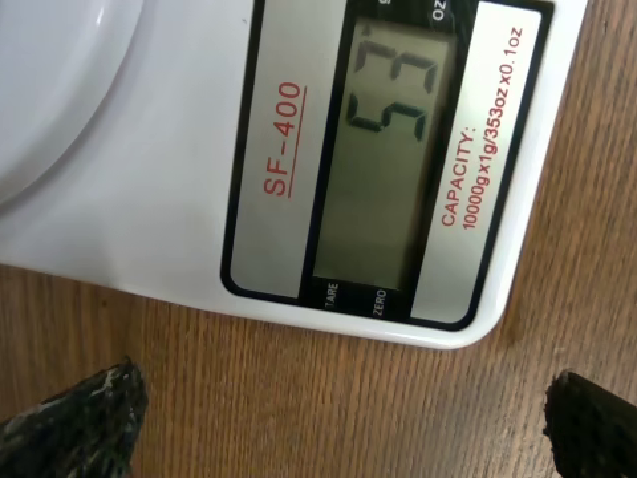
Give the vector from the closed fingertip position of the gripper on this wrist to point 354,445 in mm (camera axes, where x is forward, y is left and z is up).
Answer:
(27, -3, -25)

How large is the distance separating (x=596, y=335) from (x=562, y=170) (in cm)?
4.2

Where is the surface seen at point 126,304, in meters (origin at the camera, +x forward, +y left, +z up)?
(0.127, 0.054, -0.019)

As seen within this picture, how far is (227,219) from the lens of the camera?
91 millimetres

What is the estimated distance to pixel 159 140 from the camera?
90mm

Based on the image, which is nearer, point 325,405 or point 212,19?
point 212,19

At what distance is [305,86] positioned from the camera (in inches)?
3.34

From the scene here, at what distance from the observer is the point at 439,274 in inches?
3.56

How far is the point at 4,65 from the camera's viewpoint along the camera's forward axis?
7.6 cm

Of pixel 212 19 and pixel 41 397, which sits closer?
pixel 212 19

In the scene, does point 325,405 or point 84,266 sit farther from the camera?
point 325,405

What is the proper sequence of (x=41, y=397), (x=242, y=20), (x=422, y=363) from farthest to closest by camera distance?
(x=41, y=397) > (x=422, y=363) > (x=242, y=20)

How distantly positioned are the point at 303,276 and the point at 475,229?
3.8cm

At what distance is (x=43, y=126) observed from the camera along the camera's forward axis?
80 mm

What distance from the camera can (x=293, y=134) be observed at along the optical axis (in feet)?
0.285

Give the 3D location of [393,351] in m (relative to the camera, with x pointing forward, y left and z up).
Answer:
(0.114, -0.020, -0.030)

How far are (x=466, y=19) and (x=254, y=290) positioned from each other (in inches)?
2.72

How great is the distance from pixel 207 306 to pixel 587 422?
8.1 centimetres

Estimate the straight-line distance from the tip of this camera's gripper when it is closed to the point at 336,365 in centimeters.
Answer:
2.3

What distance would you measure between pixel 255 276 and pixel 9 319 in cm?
9.2

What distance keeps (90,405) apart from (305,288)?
4.4 cm

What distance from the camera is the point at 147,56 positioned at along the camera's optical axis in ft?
0.283

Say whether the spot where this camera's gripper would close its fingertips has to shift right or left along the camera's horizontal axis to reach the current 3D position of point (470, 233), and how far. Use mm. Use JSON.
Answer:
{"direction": "right", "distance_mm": 25}

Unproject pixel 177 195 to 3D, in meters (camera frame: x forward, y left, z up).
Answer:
(0.092, 0.029, 0.009)

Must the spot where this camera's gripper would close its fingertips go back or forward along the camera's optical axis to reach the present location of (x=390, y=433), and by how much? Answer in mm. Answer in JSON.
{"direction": "forward", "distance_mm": 24}

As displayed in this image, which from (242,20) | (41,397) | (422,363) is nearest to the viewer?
(242,20)

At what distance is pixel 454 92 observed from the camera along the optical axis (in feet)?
0.271
